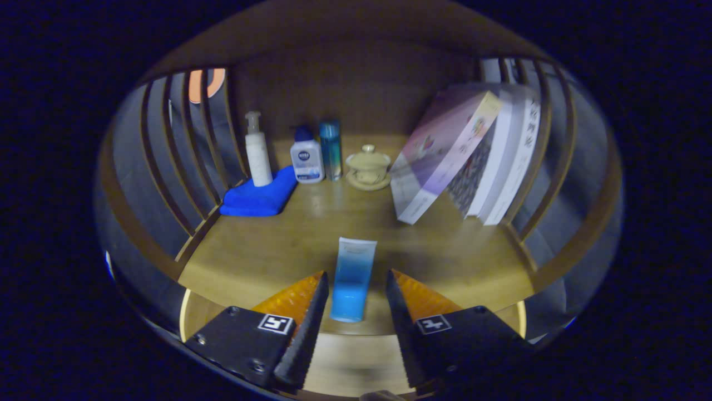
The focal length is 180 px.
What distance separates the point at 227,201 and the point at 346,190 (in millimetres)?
237

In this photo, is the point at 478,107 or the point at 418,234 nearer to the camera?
the point at 478,107

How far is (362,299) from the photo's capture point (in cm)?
14.1

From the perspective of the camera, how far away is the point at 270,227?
0.255 meters

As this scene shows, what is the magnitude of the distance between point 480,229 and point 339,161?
11.89 inches

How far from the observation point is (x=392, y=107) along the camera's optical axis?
29.4cm

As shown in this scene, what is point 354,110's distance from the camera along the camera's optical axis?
0.990 feet

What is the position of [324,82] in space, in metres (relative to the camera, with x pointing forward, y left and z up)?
(0.259, 0.070, 0.264)

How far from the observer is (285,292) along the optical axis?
10.0 cm

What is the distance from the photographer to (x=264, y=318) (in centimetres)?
6.0

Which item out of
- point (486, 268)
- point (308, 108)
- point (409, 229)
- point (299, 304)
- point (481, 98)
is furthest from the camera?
point (308, 108)

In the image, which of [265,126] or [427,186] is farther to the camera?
[265,126]

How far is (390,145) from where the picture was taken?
0.348 metres

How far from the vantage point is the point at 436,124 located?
225mm

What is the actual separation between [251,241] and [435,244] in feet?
0.877

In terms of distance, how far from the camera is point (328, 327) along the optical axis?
0.131 meters

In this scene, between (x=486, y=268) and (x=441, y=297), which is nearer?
(x=441, y=297)

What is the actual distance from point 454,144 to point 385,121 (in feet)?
0.614

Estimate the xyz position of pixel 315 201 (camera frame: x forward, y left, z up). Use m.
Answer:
(0.312, 0.080, 0.002)

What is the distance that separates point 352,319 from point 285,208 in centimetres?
23.9

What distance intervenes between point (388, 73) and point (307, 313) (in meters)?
0.395

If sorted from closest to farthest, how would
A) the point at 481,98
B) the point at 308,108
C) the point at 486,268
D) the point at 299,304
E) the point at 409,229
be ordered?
the point at 299,304
the point at 481,98
the point at 486,268
the point at 409,229
the point at 308,108

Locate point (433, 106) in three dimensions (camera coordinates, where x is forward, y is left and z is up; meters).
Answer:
(0.258, -0.130, 0.199)
